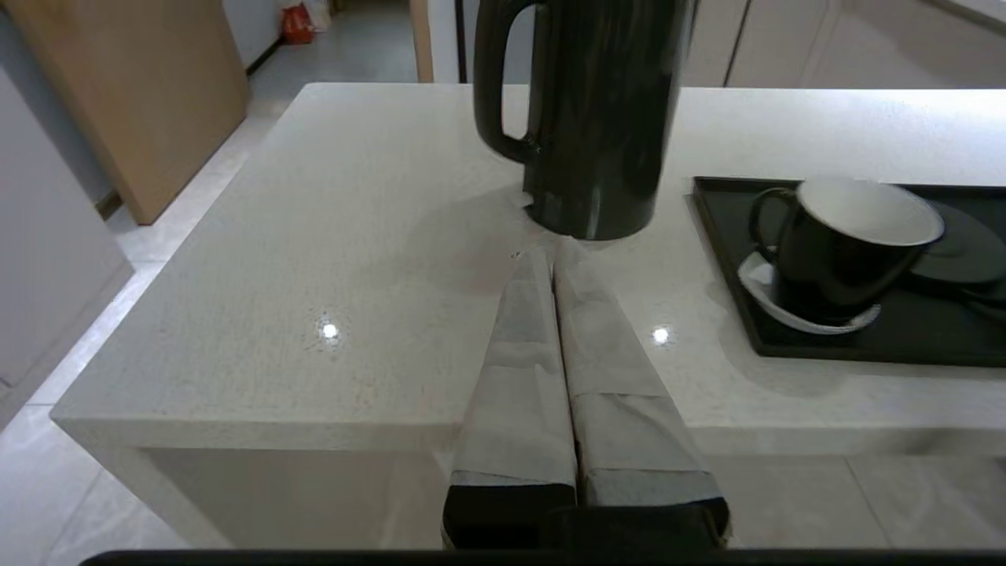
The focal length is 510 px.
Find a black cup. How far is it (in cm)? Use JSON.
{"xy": [860, 226], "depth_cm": 34.5}
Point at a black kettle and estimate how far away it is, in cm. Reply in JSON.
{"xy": [609, 42], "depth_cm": 37.2}
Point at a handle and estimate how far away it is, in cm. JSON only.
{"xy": [487, 44], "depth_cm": 36.9}
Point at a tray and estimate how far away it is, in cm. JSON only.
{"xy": [927, 328], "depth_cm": 40.1}
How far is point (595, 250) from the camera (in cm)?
47.4
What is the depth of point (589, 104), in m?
0.405
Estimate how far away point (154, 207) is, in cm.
162.1
